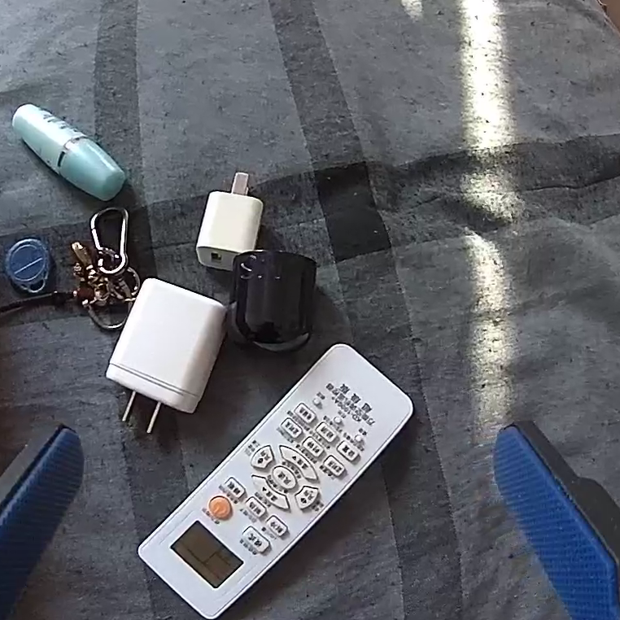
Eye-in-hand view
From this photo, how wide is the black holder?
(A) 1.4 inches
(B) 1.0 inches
A

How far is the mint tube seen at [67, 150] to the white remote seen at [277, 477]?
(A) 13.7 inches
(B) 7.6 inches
B

